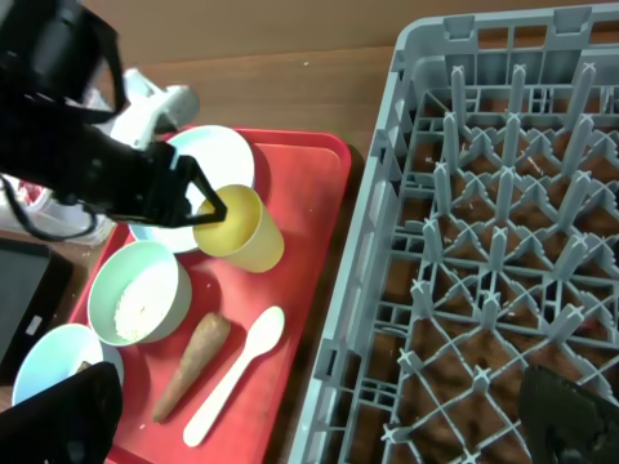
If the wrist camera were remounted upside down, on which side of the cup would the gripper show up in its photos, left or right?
Left

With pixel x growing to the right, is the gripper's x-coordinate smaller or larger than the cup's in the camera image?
Larger

